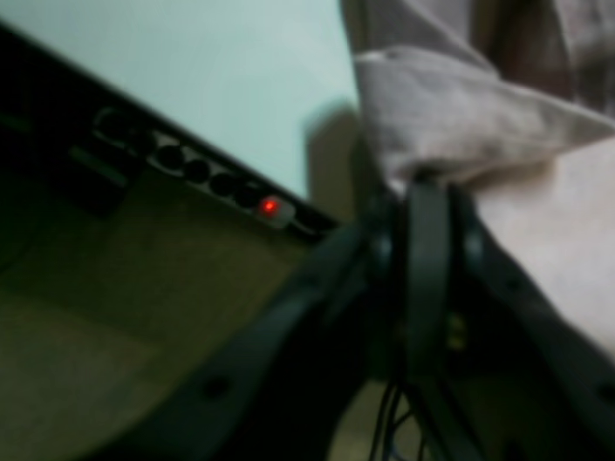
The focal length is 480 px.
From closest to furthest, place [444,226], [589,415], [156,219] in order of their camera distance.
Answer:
[589,415]
[444,226]
[156,219]

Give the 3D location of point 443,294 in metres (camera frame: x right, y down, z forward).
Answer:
(0.028, 0.013, 0.094)

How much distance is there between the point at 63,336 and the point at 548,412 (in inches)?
37.83

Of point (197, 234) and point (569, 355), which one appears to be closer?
point (569, 355)

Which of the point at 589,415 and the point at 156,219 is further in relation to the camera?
the point at 156,219

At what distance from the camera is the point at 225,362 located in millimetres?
71

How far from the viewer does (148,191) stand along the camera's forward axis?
84.1cm

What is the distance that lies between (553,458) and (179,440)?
0.050 m

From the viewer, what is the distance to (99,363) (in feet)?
3.018

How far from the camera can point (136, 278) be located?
880mm

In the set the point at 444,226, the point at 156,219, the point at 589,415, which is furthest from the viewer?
the point at 156,219

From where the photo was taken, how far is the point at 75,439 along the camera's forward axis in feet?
3.139

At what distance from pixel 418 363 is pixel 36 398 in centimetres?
99.6

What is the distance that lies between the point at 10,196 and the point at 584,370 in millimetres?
906

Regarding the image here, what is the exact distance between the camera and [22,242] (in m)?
0.854

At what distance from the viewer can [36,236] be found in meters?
0.852

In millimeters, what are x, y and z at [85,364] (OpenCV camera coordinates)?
(-373, 235, 920)

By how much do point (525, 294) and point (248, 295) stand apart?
829mm

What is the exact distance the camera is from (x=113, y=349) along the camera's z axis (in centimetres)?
91.5

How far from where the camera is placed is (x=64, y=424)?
3.111ft

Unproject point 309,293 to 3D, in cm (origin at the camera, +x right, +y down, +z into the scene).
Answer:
(0.1, 1.1, 8.5)

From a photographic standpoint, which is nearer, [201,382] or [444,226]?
[201,382]
